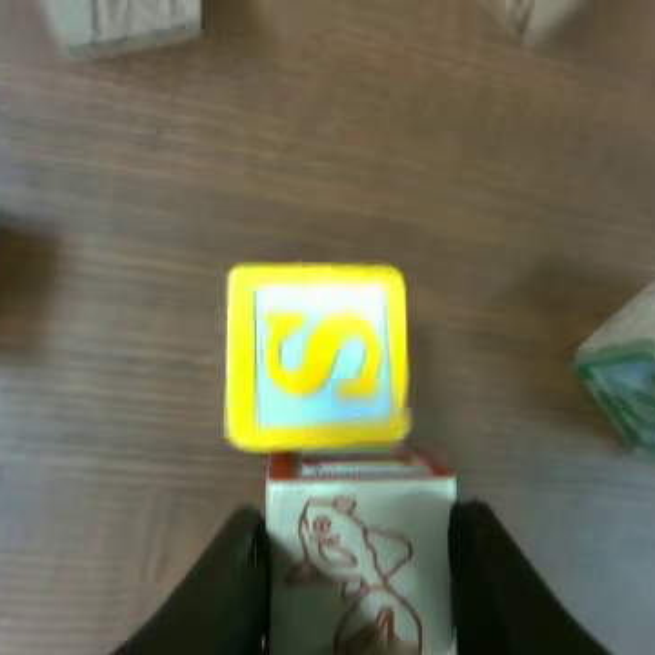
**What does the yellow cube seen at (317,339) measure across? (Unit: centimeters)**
Best guess: 3.1 centimeters.

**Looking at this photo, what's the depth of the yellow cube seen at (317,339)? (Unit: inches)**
I'd say 4.0 inches.

